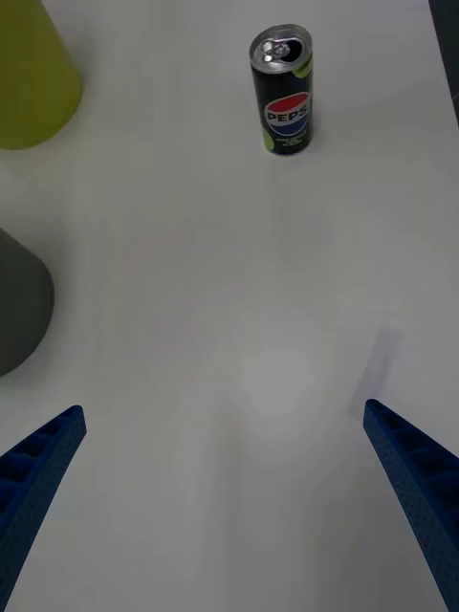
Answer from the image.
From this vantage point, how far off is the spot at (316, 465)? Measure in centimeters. 30.8 centimeters.
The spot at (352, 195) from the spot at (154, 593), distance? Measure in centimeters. 39.6 centimeters.
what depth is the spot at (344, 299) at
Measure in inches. 13.6 inches.
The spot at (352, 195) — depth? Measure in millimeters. 376 millimeters.
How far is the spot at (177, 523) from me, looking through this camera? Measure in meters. 0.315 meters.
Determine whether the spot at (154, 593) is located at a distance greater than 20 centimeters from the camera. Yes.
